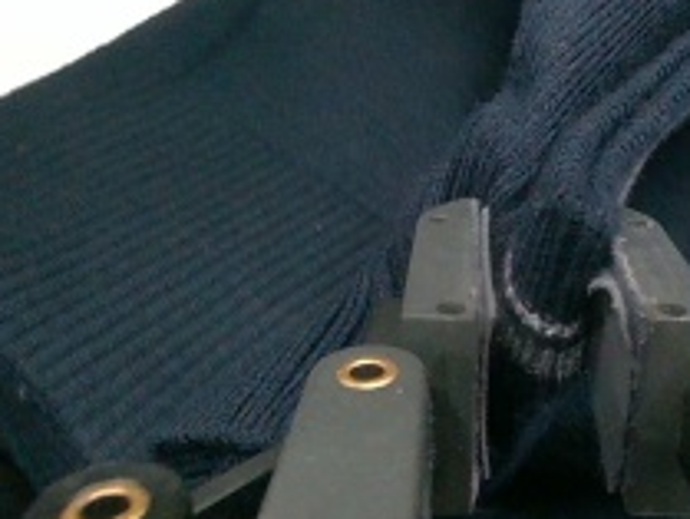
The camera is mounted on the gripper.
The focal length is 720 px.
- the garment at x=546, y=282 depth estimate: 9.9 centimeters
- measured depth of pixel x=123, y=4: 30.6 centimeters
- pixel x=34, y=226 range from camera: 17.1 centimeters
